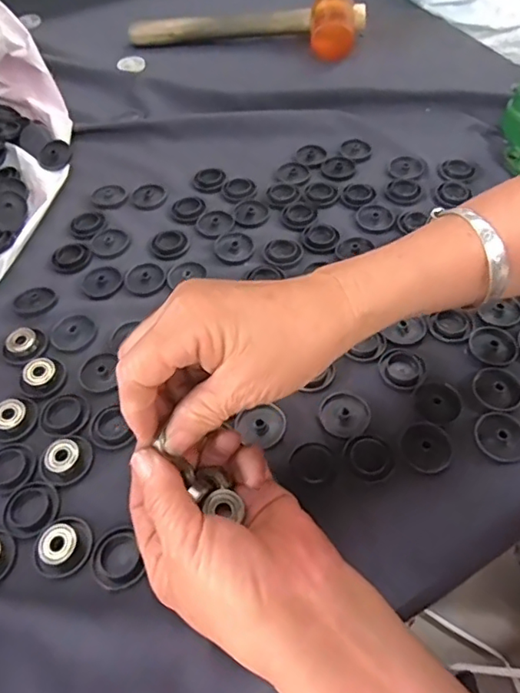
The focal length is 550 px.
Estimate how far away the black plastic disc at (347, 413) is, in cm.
37.1
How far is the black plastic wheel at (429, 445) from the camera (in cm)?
35.4
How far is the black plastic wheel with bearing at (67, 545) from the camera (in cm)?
32.3
